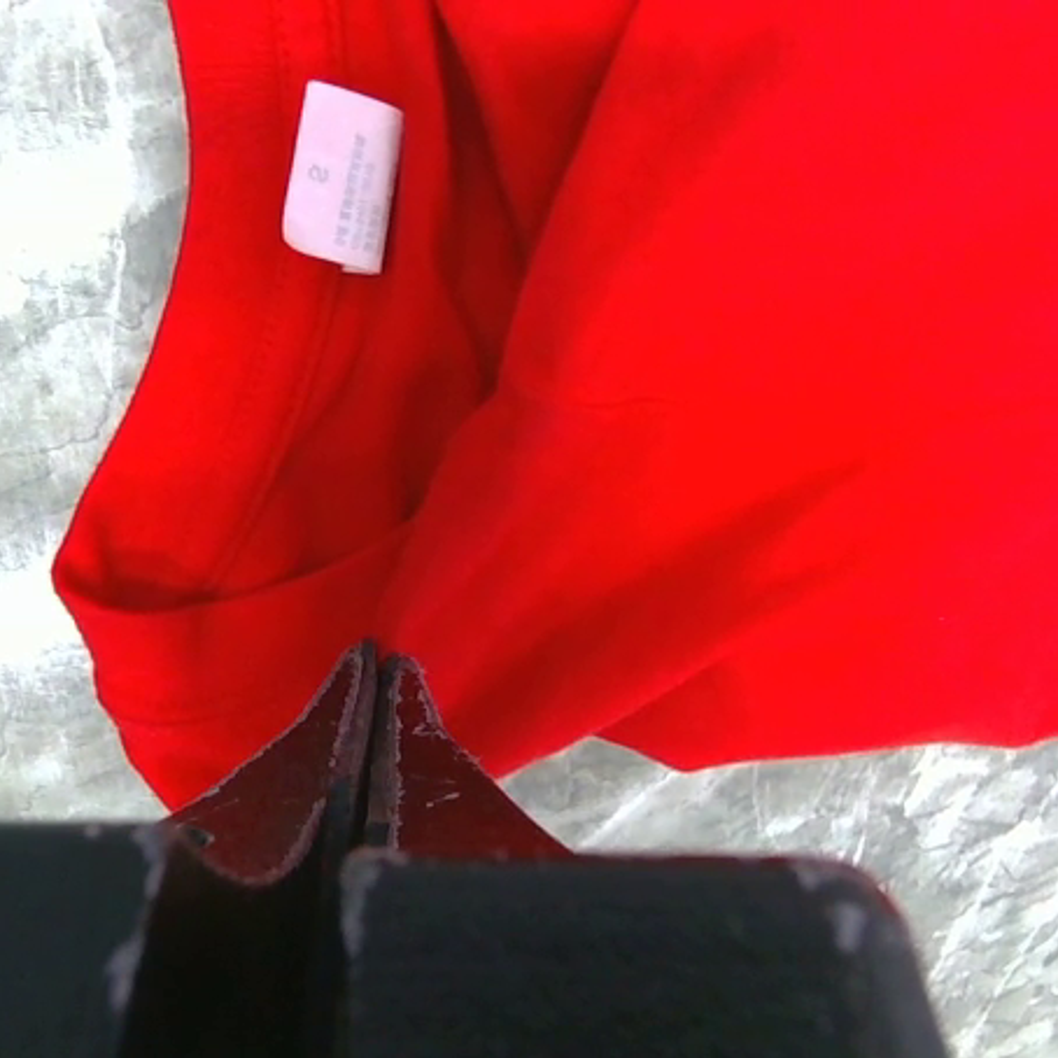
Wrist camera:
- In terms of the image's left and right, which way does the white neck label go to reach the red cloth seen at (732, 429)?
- right
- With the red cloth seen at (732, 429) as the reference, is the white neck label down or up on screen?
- up
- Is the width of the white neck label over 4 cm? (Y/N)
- N
